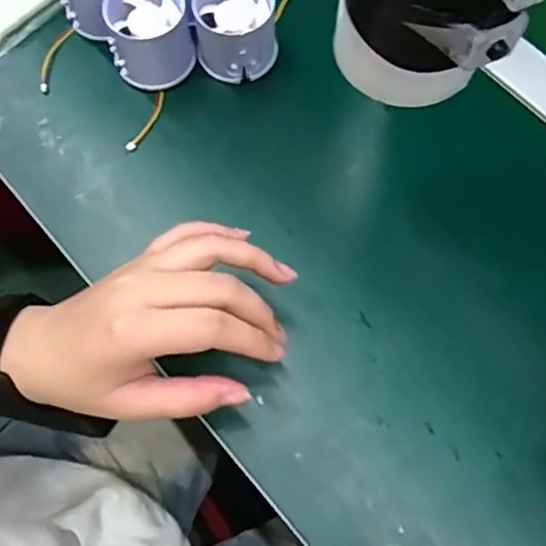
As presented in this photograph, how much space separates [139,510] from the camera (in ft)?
1.486

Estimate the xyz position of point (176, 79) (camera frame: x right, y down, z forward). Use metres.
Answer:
(-0.067, -0.133, 0.409)

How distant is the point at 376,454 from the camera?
0.350m

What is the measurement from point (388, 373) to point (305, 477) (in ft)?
0.245

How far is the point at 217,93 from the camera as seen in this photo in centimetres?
41.2

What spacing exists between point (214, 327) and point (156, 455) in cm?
30.8

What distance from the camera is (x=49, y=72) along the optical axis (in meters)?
0.409

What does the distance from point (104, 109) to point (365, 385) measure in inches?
9.71

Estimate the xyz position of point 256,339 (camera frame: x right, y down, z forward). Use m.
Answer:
(-0.008, 0.029, 0.278)

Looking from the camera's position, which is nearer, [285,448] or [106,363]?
[106,363]

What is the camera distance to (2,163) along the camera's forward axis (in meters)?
0.399

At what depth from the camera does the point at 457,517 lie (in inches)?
13.49

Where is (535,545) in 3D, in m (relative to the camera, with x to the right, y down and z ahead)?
(0.137, 0.142, 0.338)

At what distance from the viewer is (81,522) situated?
433 mm

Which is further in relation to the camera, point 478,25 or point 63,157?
point 63,157

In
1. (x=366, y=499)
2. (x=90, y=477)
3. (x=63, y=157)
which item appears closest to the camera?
(x=366, y=499)

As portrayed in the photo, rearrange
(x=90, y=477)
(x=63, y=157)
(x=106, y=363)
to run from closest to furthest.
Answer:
(x=106, y=363) < (x=63, y=157) < (x=90, y=477)

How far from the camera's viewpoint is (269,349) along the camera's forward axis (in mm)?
281

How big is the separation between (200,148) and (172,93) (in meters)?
0.047

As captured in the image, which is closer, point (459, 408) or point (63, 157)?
point (459, 408)

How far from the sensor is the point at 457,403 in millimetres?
361

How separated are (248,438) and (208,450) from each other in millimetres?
231

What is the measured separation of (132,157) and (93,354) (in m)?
0.171
